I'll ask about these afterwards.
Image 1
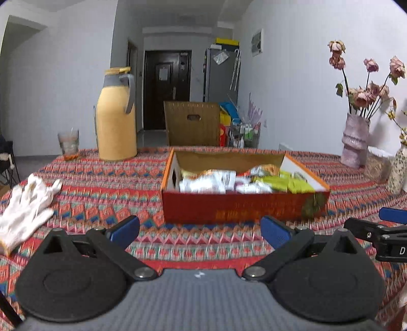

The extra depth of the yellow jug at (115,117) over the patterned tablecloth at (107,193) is 0.14 meters.
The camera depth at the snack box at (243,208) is 0.31 meters.
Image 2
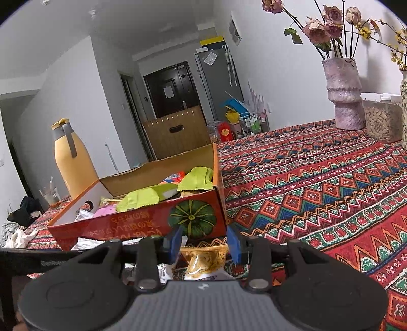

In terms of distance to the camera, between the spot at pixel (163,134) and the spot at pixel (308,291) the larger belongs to the spot at pixel (163,134).
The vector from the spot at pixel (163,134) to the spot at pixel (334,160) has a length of 1.03 meters.
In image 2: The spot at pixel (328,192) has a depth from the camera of 0.24 meters.
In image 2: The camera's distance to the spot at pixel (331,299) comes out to 0.04 meters.
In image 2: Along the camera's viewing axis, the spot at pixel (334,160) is 0.32 meters out.
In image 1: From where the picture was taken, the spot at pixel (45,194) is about 0.31 meters away.
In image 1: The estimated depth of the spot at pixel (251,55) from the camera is 2.23 meters.
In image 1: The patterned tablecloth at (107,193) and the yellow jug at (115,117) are 0.27 meters apart.
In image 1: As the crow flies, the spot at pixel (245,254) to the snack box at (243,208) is 0.08 meters.
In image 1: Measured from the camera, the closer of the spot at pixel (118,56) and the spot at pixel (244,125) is the spot at pixel (244,125).
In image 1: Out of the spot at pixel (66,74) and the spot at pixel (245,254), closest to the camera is the spot at pixel (245,254).
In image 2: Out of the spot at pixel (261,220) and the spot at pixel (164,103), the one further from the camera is the spot at pixel (164,103).
